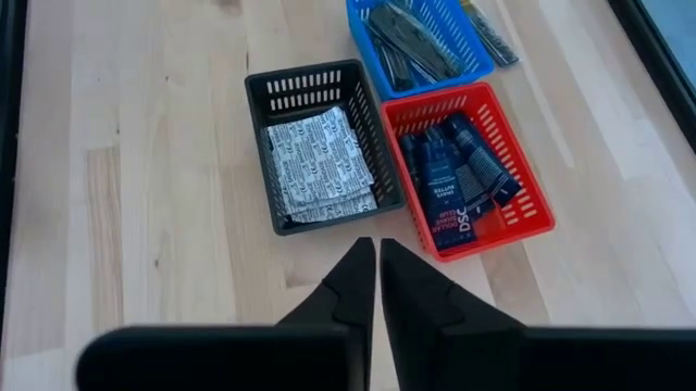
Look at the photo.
1. Is the blue basket at (450,23) located right or left of the gripper in the camera view?
Right
2. Is the blue basket at (450,23) on the right-hand or left-hand side of the black basket at (290,93) in this picture?
Right
3. hey, quick one: which side does the red basket at (518,222) need to scoot toward to be centred horizontally in the picture?
Left
4. Moving the blue basket at (450,23) toward the black basket at (290,93): up or down, as seen in the picture?
Down
5. To reach the blue basket at (450,23) in this image, which way should the red basket at (518,222) go vertically?
Up
